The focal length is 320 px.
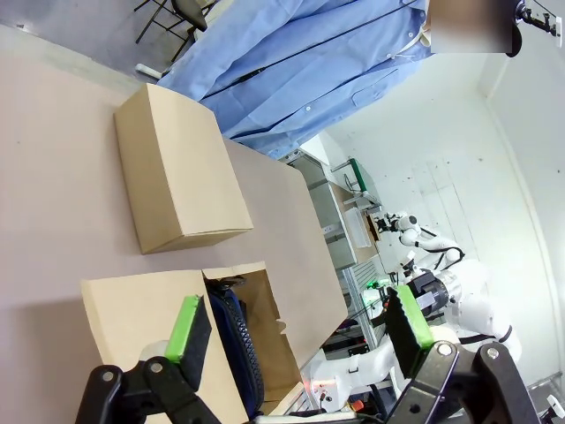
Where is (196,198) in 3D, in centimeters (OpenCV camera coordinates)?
(-12.2, -2.6, 44.3)

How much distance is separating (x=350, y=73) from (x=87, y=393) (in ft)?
2.505

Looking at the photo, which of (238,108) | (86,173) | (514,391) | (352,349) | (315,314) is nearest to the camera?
(514,391)

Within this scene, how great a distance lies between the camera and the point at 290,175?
1.123m

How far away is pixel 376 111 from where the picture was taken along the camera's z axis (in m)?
3.234

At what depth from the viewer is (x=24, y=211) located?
280 millimetres

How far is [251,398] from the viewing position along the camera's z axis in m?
0.401

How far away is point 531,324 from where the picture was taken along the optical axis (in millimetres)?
2529

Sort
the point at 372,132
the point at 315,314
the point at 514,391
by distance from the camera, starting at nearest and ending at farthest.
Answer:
the point at 514,391
the point at 315,314
the point at 372,132

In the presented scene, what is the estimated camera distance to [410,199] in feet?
10.803

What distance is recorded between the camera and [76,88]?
396mm

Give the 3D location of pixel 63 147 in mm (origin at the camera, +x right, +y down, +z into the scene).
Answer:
(-296, -94, 354)

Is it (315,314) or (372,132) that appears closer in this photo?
(315,314)

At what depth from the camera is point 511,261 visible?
2741mm

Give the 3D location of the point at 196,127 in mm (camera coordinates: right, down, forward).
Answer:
(-143, -147, 504)

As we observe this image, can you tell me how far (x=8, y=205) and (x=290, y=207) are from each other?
826 millimetres

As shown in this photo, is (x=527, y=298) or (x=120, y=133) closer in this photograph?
(x=120, y=133)

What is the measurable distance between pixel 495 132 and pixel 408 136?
3.449 feet

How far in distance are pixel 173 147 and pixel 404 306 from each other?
1.321 ft

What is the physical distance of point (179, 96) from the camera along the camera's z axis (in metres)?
0.489

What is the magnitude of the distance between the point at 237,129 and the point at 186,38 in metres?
1.877

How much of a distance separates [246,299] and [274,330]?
77 millimetres

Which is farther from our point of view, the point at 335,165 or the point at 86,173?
the point at 335,165
